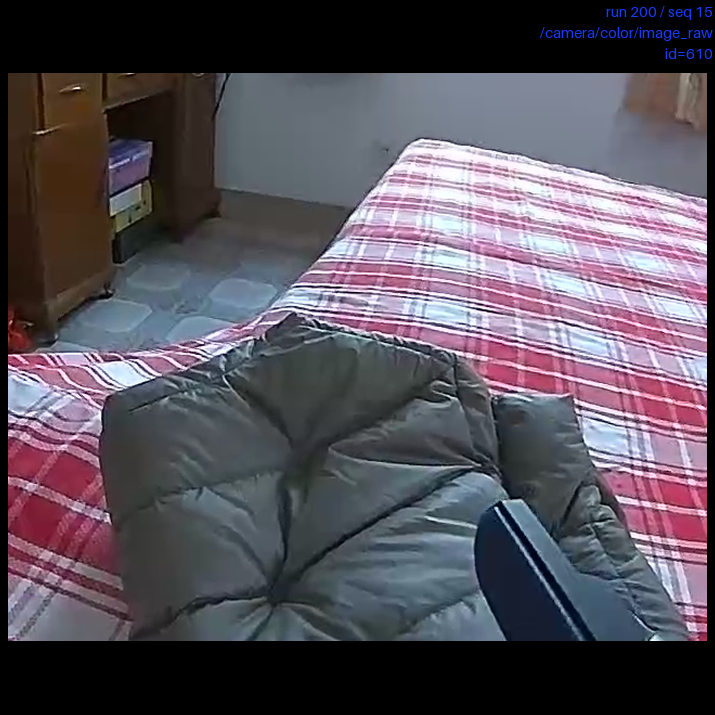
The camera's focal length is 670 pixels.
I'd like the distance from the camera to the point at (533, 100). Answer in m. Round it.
2.2 m
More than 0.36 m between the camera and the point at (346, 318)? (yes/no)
yes
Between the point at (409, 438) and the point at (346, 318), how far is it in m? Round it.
0.4 m
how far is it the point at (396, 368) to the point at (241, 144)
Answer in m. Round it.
2.3 m
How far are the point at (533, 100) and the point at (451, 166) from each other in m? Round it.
1.1 m
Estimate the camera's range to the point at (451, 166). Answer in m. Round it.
1.3 m
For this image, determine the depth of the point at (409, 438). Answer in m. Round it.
0.3 m
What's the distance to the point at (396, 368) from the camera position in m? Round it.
0.3 m
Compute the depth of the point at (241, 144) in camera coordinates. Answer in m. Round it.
2.5 m
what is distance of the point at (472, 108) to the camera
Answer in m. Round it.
2.2 m
